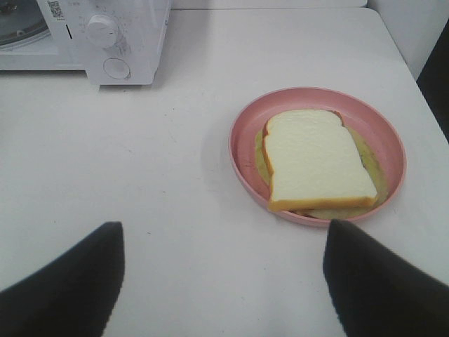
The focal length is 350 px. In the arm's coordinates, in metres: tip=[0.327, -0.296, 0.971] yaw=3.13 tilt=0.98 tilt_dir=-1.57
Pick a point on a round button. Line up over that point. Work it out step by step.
Round button: pixel (116, 68)
Where the gripper would land: below the picture
Gap right in the picture ≈ -0.150 m
Gap up in the picture ≈ 0.345 m
Picture right, in the arm's axes = (cos(yaw), sin(yaw)) = (cos(3.13), sin(3.13)) = (-1.000, 0.012)
Picture up, in the arm's axes = (-sin(yaw), cos(yaw)) = (-0.012, -1.000)
Move = gap right × picture right + gap up × picture up = -0.150 × (-1.000, 0.012) + 0.345 × (-0.012, -1.000) = (0.146, -0.347) m
Target = tip + move = (0.327, -0.296) + (0.146, -0.347) = (0.473, -0.643) m
Length of the move = √(0.146² + (-0.347)²) = 0.376 m
Already lined up (within 0.02 m)? 0.376 ≥ 0.02, so no
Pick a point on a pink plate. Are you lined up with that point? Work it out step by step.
Pink plate: pixel (359, 116)
Where the gripper would land: below the picture
Gap right in the picture ≈ 0.181 m
Gap up in the picture ≈ 0.265 m
Picture right, in the arm's axes = (cos(yaw), sin(yaw)) = (cos(3.13), sin(3.13)) = (-1.000, 0.012)
Picture up, in the arm's axes = (-sin(yaw), cos(yaw)) = (-0.012, -1.000)
Move = gap right × picture right + gap up × picture up = 0.181 × (-1.000, 0.012) + 0.265 × (-0.012, -1.000) = (-0.184, -0.263) m
Target = tip + move = (0.327, -0.296) + (-0.184, -0.263) = (0.143, -0.559) m
Length of the move = √((-0.184)² + (-0.263)²) = 0.321 m
Lined up (within 0.02 m)? 0.321 ≥ 0.02, so no
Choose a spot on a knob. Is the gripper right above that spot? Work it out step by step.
Knob: pixel (103, 33)
Where the gripper would land: below the picture
Gap right in the picture ≈ -0.146 m
Gap up in the picture ≈ 0.332 m
Picture right, in the arm's axes = (cos(yaw), sin(yaw)) = (cos(3.13), sin(3.13)) = (-1.000, 0.012)
Picture up, in the arm's axes = (-sin(yaw), cos(yaw)) = (-0.012, -1.000)
Move = gap right × picture right + gap up × picture up = -0.146 × (-1.000, 0.012) + 0.332 × (-0.012, -1.000) = (0.142, -0.334) m
Target = tip + move = (0.327, -0.296) + (0.142, -0.334) = (0.469, -0.630) m
Length of the move = √(0.142² + (-0.334)²) = 0.363 m
Lined up (within 0.02 m)? 0.363 ≥ 0.02, so no
